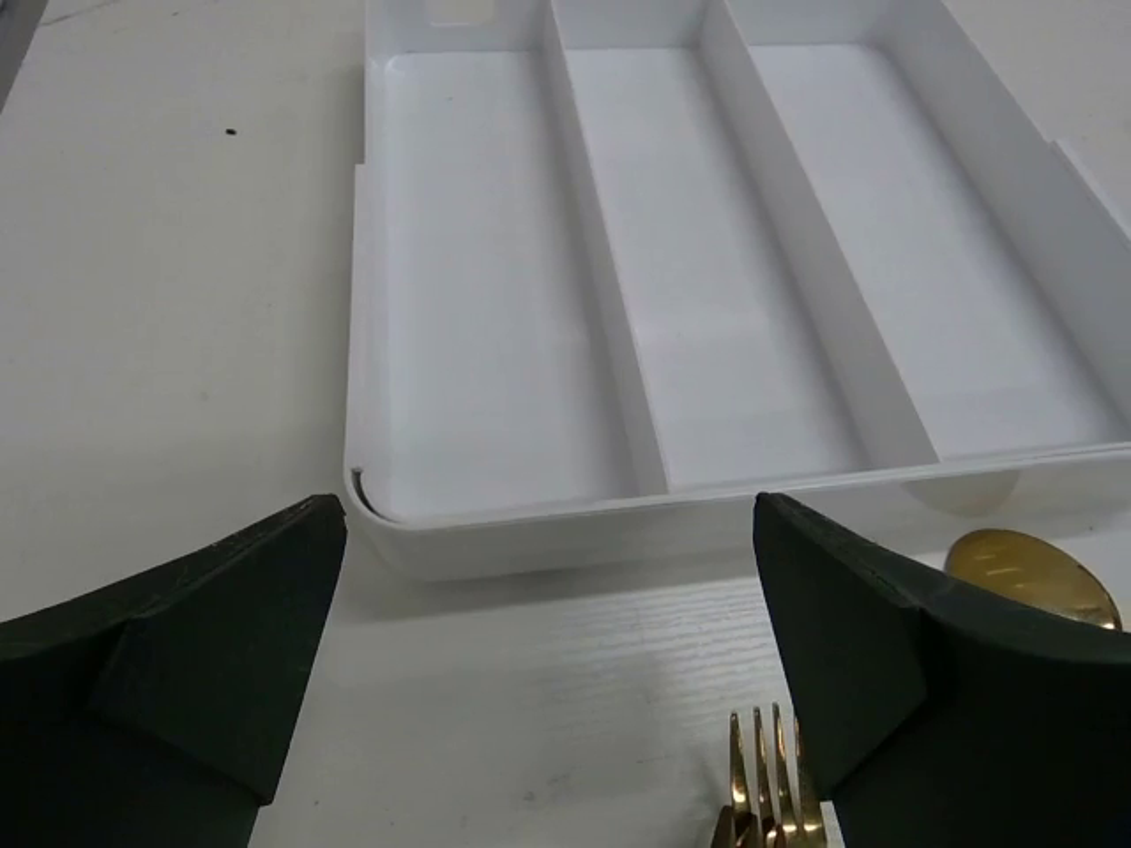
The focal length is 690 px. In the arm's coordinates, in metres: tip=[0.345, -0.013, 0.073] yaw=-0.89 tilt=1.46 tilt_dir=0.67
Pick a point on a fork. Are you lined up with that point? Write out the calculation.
Fork: at (748, 822)
Where the gripper would land, going straight down: (539, 602)
Offset right in the image: about 0.054 m
Offset up in the image: about -0.056 m
Image right, in the arm's axes = (cos(yaw), sin(yaw)) = (cos(-0.89), sin(-0.89)) = (0.629, -0.777)
Image up, in the arm's axes = (-sin(yaw), cos(yaw)) = (0.777, 0.629)
Move = offset right * image right + offset up * image up = 0.054 * (0.629, -0.777) + (-0.056) * (0.777, 0.629) = (-0.010, -0.077) m
New position = tip + move = (0.345, -0.013) + (-0.010, -0.077) = (0.335, -0.090) m
Distance to move = sqrt((-0.010)^2 + (-0.077)^2) = 0.078 m
Lined up (within 0.02 m)? 0.078 >= 0.02, so no
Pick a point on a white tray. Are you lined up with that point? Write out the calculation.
White tray: at (697, 255)
Where the gripper would land, going straight down: (539, 602)
Offset right in the image: about 0.058 m
Offset up in the image: about 0.134 m
Image right, in the arm's axes = (cos(yaw), sin(yaw)) = (cos(-0.89), sin(-0.89)) = (0.629, -0.777)
Image up, in the arm's axes = (-sin(yaw), cos(yaw)) = (0.777, 0.629)
Move = offset right * image right + offset up * image up = 0.058 * (0.629, -0.777) + 0.134 * (0.777, 0.629) = (0.141, 0.039) m
New position = tip + move = (0.345, -0.013) + (0.141, 0.039) = (0.486, 0.026) m
Distance to move = sqrt(0.141^2 + 0.039^2) = 0.146 m
Lined up (within 0.02 m)? 0.146 >= 0.02, so no
